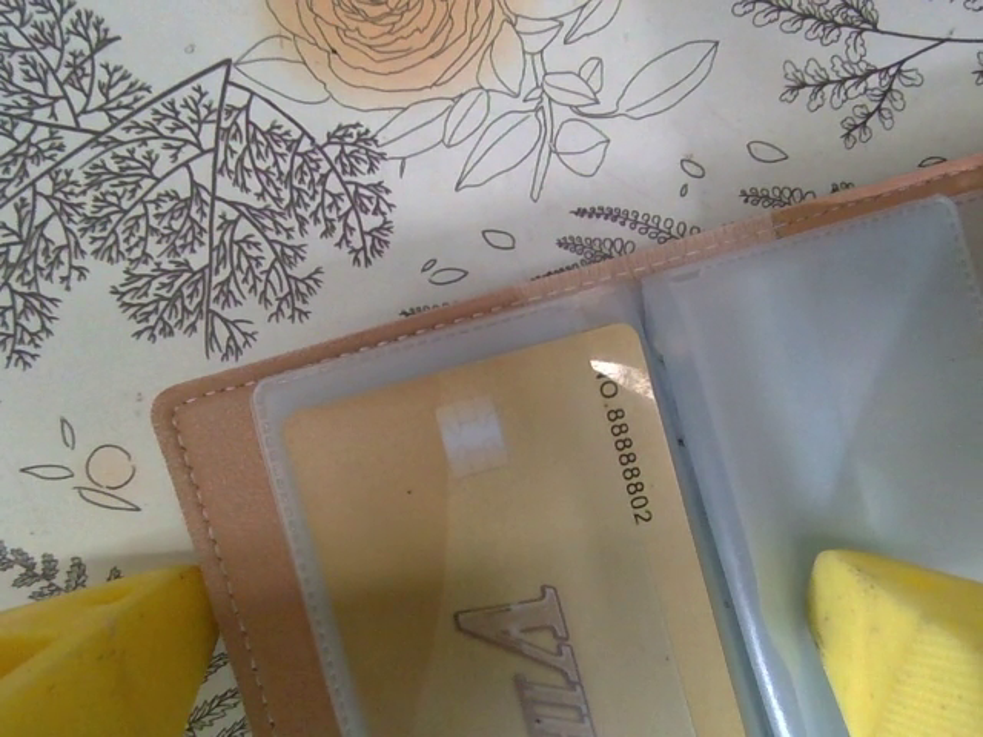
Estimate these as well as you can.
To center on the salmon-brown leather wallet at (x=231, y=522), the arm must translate left.
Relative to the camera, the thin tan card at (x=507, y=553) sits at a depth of 9 centimetres.
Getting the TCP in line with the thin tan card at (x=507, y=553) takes 0 centimetres left and 1 centimetre up.
